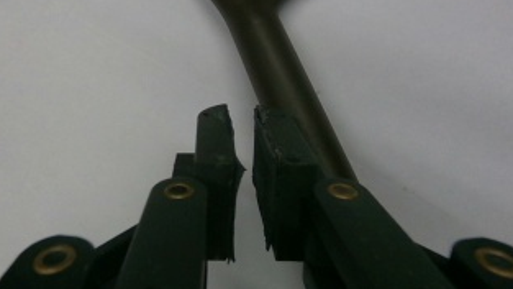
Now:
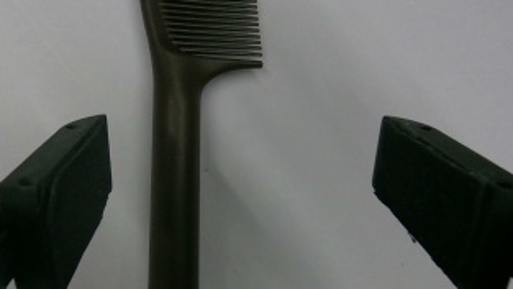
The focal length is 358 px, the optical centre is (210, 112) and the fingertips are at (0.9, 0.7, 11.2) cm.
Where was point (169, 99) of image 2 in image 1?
[252, 20]
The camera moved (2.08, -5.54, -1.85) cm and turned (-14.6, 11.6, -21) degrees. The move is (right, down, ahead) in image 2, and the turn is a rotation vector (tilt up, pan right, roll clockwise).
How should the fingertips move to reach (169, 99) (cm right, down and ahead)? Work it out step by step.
Match in image 1: (252, 20)
Lens distortion: small
Without the rotation = (252, 20) rotated by (14.6, -11.6, 21) degrees = (232, -72)
Disparity in y = -72 - 99 = -171 px
Pixels from centre = -72 - 112 = -184 px
Depth = (focal length * move down - pixels from centre * move ahead) / disparity = (358 * (-5.54) - (-184) * (-1.85)) / (-171) = (-1983.32 - 340.4) / (-171) = -2323.72 / (-171) = 13.6 cm
Right of the camera = (x - centre x) * depth / focal length = (169 - 210) * 13.6 / 358 = -1.6 cm
Down from the camera = (y - centre y) * depth / focal length = (99 - 112) * 13.6 / 358 = -0.5 cm
From the fingertips = (right, down, depth) - fingertips = (-1.6, -0.5, 13.6) - (0.9, 0.7, 11.2) = (-2.5, -1.2, 2.4) cm
Between the fingers? no
